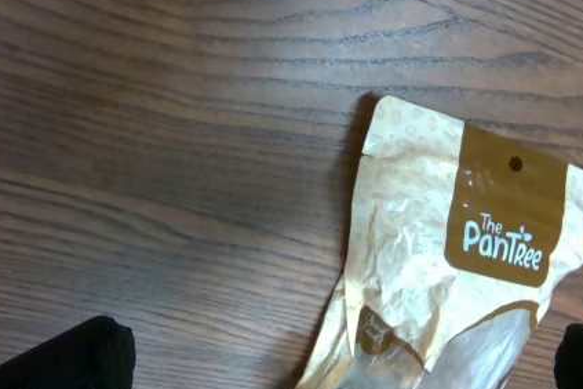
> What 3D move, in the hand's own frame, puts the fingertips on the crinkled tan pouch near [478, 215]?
Right 6.3 cm, down 3.0 cm, forward 10.5 cm.
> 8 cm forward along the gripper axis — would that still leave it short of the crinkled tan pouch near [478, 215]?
Yep.
